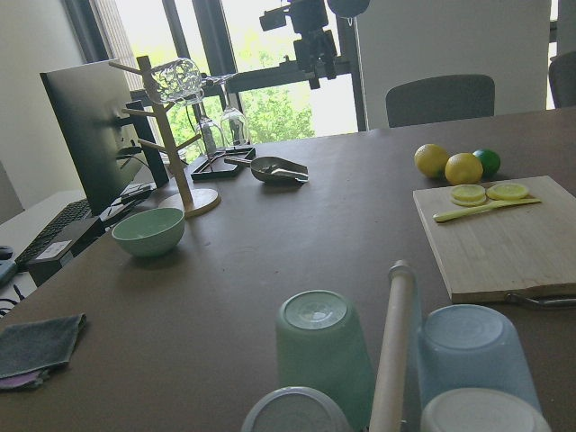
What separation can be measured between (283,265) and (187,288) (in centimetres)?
15.7

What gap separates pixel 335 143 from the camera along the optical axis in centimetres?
124.2

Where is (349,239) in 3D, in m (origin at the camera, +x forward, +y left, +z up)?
(0.702, -0.103, -0.036)

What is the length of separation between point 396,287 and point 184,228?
67.1cm

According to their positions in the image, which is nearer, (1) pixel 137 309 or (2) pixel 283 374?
(2) pixel 283 374

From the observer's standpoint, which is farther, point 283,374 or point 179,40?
point 179,40

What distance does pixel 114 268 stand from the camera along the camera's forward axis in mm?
771

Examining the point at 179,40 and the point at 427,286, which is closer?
the point at 427,286

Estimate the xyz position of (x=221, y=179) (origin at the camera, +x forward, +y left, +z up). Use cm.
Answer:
(113.5, 18.1, 10.6)

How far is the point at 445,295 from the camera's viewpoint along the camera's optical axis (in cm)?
52.6

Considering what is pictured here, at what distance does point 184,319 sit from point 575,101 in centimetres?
172.5

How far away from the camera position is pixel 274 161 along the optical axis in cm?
107.8

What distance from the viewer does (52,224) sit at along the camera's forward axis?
131.0 cm

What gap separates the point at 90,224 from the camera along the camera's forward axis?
3.652ft

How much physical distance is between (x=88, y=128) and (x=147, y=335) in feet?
2.029

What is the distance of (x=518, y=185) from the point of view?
0.713 m

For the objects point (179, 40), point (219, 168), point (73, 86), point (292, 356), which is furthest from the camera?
point (179, 40)

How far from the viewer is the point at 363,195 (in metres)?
0.859

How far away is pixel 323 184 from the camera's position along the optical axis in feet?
3.153

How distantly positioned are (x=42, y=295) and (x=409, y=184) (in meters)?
0.721

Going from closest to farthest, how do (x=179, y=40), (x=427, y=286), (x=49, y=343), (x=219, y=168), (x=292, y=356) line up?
(x=292, y=356) → (x=427, y=286) → (x=49, y=343) → (x=219, y=168) → (x=179, y=40)

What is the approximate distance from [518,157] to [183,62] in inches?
28.69

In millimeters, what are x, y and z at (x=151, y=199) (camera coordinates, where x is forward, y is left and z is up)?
(1099, 359, 50)
